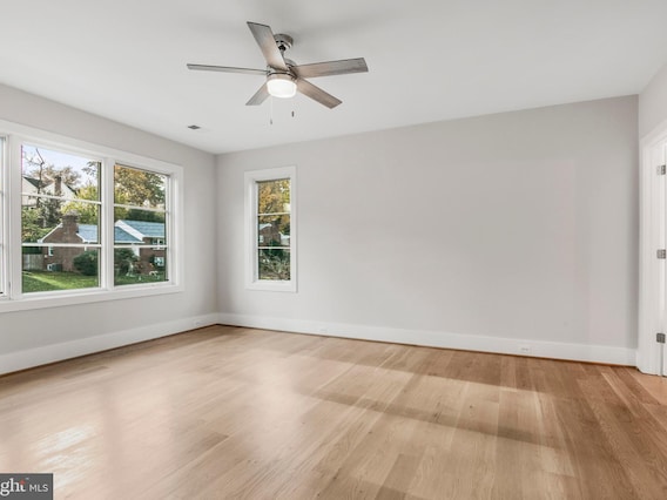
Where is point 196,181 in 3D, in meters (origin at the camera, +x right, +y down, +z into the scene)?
(-2.25, -1.14, 5.68)

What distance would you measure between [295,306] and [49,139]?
142 inches

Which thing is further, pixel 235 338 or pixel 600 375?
pixel 235 338

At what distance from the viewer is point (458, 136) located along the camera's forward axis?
4.23m

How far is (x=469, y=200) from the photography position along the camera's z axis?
164 inches

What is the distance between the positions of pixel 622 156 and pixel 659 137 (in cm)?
53

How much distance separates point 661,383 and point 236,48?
4817mm

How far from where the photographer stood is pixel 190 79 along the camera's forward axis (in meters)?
3.32

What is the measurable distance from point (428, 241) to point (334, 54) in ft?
8.19

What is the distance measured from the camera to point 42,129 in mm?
3819

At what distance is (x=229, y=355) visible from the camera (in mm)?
4136

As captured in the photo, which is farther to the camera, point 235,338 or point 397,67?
point 235,338

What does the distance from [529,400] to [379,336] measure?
2145mm

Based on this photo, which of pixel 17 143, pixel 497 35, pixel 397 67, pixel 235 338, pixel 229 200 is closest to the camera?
pixel 497 35

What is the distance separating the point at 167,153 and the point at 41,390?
3.41 metres

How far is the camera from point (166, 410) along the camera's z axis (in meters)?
2.71

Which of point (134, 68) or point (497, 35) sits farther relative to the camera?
point (134, 68)

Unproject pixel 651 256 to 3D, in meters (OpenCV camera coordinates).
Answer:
(3.15, 0.06, 3.21)

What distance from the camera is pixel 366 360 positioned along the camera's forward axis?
3.86 meters

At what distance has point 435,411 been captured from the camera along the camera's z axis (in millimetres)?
2598

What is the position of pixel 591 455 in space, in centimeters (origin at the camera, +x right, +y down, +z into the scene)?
(156, 125, 197)

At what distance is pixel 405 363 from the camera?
3.76 metres

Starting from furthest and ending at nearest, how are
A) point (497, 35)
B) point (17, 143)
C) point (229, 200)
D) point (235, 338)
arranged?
point (229, 200), point (235, 338), point (17, 143), point (497, 35)
